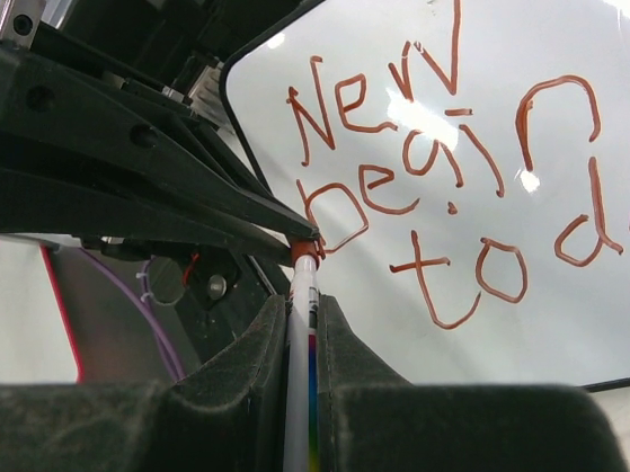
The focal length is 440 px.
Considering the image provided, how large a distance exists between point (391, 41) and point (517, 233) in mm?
139

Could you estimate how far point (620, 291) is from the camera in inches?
9.93

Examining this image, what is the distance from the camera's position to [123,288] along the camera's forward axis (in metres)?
0.474

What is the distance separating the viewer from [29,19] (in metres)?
0.136

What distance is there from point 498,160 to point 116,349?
0.564 meters

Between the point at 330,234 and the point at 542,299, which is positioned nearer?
the point at 542,299

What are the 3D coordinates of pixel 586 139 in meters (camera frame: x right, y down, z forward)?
(0.149, -0.053, 0.239)

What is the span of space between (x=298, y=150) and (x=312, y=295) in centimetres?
18.1

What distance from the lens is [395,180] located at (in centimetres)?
28.8

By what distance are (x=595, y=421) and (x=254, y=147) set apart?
30.5cm

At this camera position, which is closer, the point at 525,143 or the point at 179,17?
the point at 525,143

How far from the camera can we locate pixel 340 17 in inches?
10.78

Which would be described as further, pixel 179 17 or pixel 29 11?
pixel 179 17

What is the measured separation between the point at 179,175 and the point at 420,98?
16.5 cm

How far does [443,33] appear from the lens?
253 mm

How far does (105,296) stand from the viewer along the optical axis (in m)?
0.653

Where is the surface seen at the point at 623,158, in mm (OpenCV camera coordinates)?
(167, -42, 235)

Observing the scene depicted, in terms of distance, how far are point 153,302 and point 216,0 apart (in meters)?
0.375

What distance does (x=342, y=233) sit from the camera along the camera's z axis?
31.2cm

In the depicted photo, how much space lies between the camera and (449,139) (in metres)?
0.267

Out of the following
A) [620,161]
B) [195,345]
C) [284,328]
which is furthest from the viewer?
[195,345]

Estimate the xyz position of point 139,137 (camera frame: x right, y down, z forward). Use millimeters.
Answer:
(-61, -34, 156)

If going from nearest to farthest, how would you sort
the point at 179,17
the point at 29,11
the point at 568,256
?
the point at 29,11, the point at 568,256, the point at 179,17
